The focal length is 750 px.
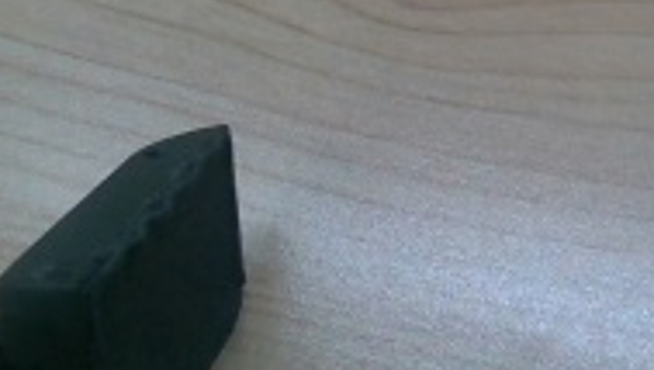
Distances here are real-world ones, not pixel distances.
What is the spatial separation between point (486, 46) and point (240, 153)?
0.141ft

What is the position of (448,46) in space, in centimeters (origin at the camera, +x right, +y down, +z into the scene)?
(2.0, -2.3, 12.2)

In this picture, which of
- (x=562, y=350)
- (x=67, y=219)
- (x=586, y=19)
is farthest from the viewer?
(x=586, y=19)

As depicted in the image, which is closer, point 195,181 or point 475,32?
point 195,181

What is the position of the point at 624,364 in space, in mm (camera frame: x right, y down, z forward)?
(40, 24, 98)

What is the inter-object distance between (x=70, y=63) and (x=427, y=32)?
59 mm

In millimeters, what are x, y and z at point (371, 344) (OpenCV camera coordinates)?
(7, 22, 105)

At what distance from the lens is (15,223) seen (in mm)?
121

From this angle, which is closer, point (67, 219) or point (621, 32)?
point (67, 219)

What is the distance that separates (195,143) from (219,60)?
0.04 meters

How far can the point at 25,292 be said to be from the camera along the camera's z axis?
65 mm

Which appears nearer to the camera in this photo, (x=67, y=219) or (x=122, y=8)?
(x=67, y=219)

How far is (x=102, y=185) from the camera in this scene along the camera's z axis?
0.265 feet

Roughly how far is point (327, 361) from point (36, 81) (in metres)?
0.07

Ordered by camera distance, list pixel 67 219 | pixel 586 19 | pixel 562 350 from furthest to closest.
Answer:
pixel 586 19
pixel 562 350
pixel 67 219

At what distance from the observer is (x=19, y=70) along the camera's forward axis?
133 millimetres

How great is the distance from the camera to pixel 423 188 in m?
0.11

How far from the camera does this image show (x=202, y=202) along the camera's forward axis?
0.08 meters

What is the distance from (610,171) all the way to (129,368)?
7.3 centimetres

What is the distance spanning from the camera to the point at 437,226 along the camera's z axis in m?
0.11

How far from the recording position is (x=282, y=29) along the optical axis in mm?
129

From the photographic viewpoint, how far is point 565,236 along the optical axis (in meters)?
0.11
